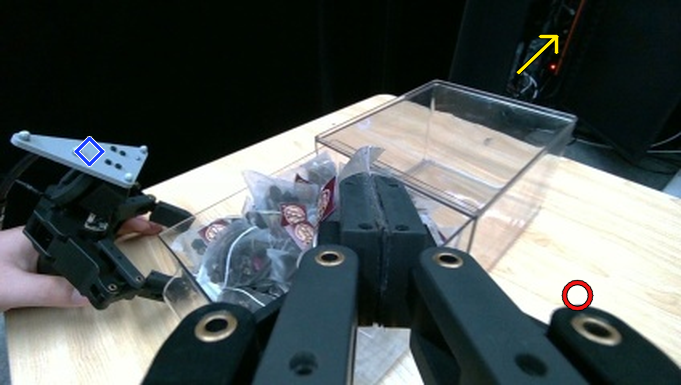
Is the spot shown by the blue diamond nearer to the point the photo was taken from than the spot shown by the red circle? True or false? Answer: True.
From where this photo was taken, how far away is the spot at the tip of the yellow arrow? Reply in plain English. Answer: I'd say 165.8cm.
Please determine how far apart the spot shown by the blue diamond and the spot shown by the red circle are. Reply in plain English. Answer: About 40.4cm, straight-line.
